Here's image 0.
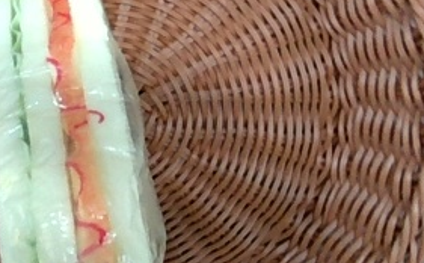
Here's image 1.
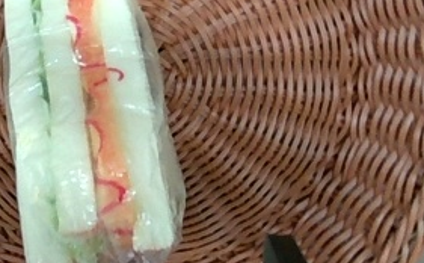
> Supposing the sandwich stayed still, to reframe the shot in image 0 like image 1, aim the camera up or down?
down
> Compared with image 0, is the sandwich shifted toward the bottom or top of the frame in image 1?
top
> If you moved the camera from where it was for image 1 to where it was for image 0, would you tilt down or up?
up
